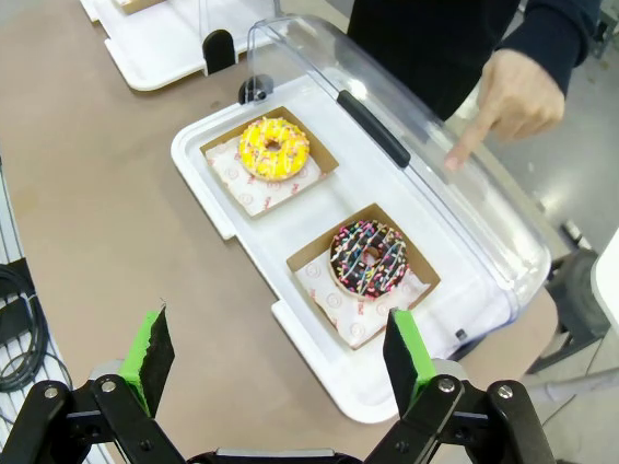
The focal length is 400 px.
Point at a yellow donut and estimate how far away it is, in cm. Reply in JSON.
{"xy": [275, 149], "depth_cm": 52.5}
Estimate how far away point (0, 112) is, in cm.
60.3
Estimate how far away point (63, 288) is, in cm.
46.0
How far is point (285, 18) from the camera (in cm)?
43.7
